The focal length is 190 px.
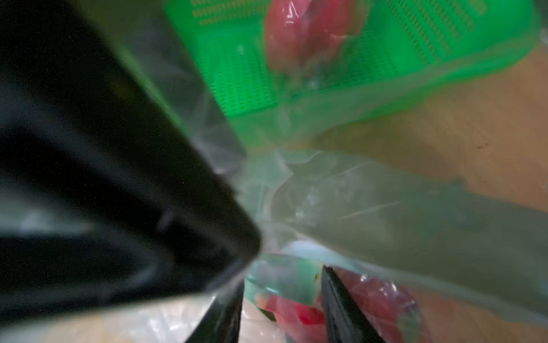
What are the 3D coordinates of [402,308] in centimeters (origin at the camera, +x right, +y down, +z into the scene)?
(11.3, 11.7, 17.4)

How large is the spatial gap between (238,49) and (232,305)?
0.308 m

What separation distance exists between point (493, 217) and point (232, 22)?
398 millimetres

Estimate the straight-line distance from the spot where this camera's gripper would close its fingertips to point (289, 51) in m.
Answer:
0.216

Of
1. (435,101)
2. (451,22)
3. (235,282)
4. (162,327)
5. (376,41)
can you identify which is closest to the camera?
(235,282)

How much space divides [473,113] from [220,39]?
0.356 metres

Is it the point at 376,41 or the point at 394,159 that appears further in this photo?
the point at 376,41

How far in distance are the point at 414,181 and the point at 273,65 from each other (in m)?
0.208

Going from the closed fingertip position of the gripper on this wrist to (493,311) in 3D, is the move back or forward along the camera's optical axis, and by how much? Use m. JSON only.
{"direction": "forward", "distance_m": 0.073}

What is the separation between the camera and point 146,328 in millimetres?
183

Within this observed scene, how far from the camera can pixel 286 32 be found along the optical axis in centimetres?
20.6

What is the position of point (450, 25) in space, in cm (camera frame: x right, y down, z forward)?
(19.2, -15.0, 21.2)

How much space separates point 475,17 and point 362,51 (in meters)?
0.113

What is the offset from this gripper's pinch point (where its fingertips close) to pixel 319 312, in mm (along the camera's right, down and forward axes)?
(33, 55, 57)

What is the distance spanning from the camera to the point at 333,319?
65 millimetres

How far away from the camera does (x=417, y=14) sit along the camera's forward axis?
0.798 feet

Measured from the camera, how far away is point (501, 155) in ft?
0.702

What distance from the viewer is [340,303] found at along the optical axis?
70 millimetres

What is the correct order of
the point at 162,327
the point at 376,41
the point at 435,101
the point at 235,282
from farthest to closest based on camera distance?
the point at 376,41 → the point at 435,101 → the point at 162,327 → the point at 235,282

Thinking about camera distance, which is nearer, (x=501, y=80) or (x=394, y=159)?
(x=394, y=159)

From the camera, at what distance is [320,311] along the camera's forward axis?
15.3 centimetres

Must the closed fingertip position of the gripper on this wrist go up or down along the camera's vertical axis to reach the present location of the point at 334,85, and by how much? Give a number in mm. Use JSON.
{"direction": "up", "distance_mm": 155}

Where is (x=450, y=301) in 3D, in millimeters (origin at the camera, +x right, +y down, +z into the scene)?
(157, 111, 173)

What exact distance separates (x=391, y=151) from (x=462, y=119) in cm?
9.8

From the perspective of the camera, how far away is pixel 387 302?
175mm

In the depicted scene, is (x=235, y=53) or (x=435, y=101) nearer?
(x=435, y=101)

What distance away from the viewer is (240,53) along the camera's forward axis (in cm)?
28.5
